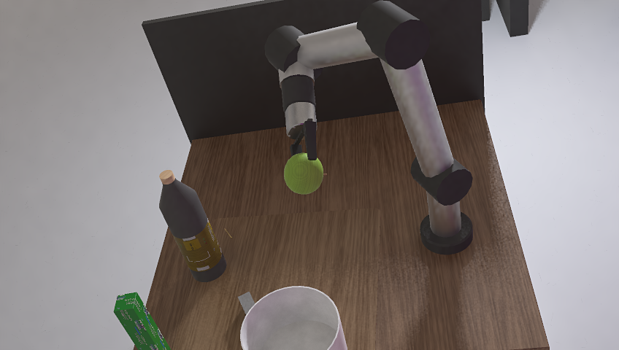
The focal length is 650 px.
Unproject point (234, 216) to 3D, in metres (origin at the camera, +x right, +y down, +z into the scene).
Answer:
(-0.198, 0.111, 1.716)

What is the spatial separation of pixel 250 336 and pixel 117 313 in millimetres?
268

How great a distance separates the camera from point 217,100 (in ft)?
6.30

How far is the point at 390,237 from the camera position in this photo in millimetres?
1550

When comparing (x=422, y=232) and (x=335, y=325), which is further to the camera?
(x=422, y=232)

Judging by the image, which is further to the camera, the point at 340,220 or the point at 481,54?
the point at 481,54

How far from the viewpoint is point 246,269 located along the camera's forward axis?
1.56 m

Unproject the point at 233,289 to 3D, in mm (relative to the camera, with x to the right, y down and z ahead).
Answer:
(-178, 269, 1525)

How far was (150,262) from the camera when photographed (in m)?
2.71

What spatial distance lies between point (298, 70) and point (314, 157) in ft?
0.64

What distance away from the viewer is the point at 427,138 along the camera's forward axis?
4.156 ft

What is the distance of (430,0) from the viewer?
168.4 centimetres

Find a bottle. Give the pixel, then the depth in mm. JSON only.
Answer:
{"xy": [190, 229], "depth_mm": 1446}

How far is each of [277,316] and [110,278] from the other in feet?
4.94

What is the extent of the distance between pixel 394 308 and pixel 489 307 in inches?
7.75

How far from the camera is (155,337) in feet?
4.45

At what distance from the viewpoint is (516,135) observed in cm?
283.4

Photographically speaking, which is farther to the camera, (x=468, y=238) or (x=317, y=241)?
(x=317, y=241)
